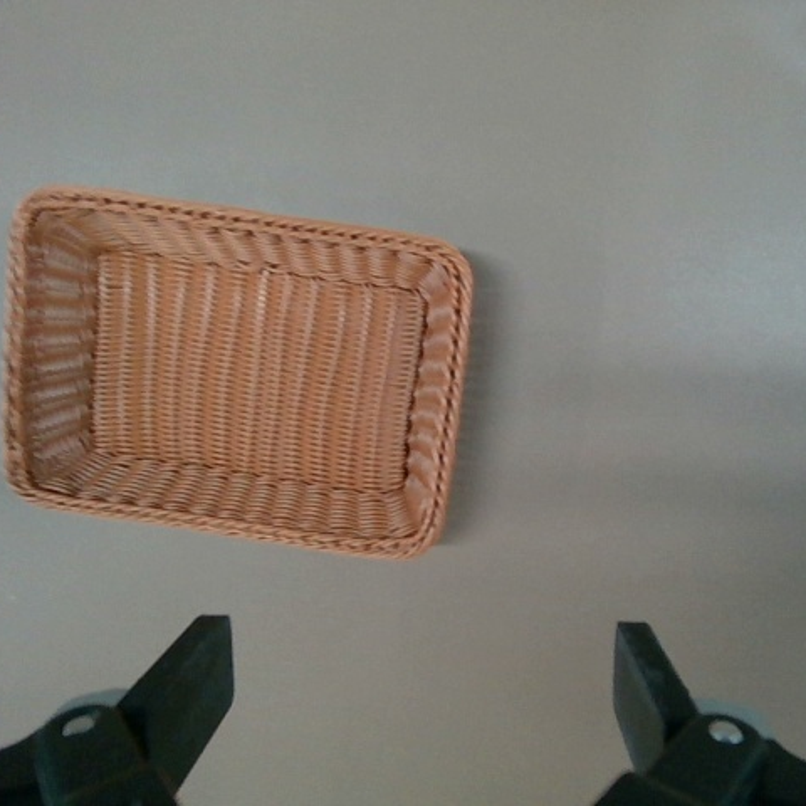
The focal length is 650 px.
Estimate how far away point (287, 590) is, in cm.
57.0
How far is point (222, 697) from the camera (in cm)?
14.6
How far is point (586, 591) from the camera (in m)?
0.568
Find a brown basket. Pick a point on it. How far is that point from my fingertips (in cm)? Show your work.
Where the fingertips would meet: pixel (424, 656), depth ≈ 16.4 cm
Brown basket: pixel (227, 370), depth ≈ 54.7 cm
Ahead = object depth - fingertip depth = 54.7 - 16.4 = 38.3 cm
Right of the fingertips ≈ -19.0 cm
Down from the fingertips ≈ -9.6 cm
Distance = √(ahead² + right² + down²) = √(38.3² + (-19.0)² + (-9.6)²) = 43.8 cm
